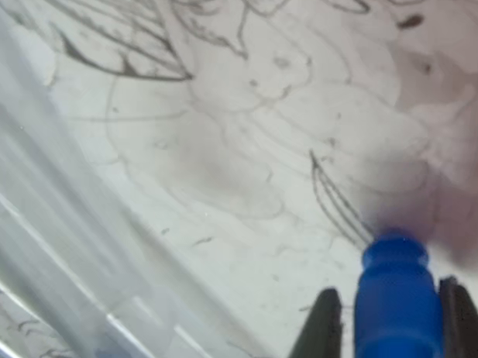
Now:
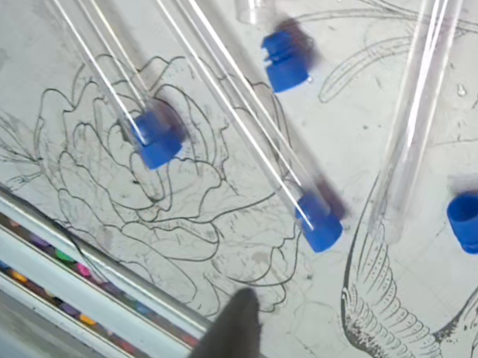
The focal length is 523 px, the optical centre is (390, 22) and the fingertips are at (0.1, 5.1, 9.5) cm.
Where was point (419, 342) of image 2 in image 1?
out of view
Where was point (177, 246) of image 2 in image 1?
out of view
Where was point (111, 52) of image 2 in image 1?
[10, 297]
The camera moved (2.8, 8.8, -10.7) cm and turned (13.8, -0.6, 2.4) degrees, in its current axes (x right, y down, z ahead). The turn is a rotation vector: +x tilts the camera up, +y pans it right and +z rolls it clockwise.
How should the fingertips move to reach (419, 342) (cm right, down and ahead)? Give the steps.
Match in image 1: out of view, so can't triangulate
Estimated depth ≈ 24.9 cm
Right of the camera ≈ 1.4 cm
Down from the camera ≈ 14.3 cm
From the fingertips = (right, down, depth) - fingertips = (1.4, 14.3, 24.9) - (0.1, 5.1, 9.5) = (1.3, 9.2, 15.4) cm
If I closed now, would that point be between the fingertips? no
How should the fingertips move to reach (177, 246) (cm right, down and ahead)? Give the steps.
Match in image 1: out of view, so can't triangulate
Estimated depth ≈ 25.5 cm
Right of the camera ≈ -10.4 cm
Down from the camera ≈ 10.2 cm
From the fingertips = (right, down, depth) - fingertips = (-10.4, 10.2, 25.5) - (0.1, 5.1, 9.5) = (-10.5, 5.1, 16.0) cm
If I closed now, would that point be between the fingertips? no
